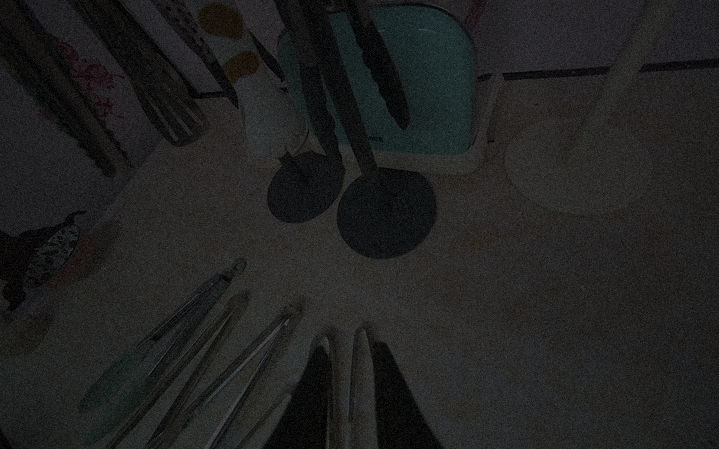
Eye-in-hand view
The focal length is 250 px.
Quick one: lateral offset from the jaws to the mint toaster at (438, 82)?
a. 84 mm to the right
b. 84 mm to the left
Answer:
a.
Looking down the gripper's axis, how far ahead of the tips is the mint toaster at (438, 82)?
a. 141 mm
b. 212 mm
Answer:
b.
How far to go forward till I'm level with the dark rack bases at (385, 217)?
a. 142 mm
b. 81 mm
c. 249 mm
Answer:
c.
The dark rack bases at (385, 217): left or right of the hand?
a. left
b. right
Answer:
b.
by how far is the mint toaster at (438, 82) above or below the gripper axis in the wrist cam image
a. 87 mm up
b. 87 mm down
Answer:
a.
